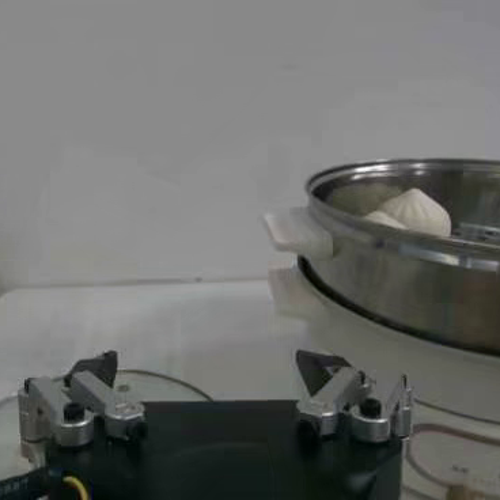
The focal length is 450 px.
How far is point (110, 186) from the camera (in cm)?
68.0
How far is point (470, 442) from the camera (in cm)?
31.2
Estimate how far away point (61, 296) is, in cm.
70.7
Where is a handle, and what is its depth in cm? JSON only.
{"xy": [299, 237], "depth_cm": 36.2}
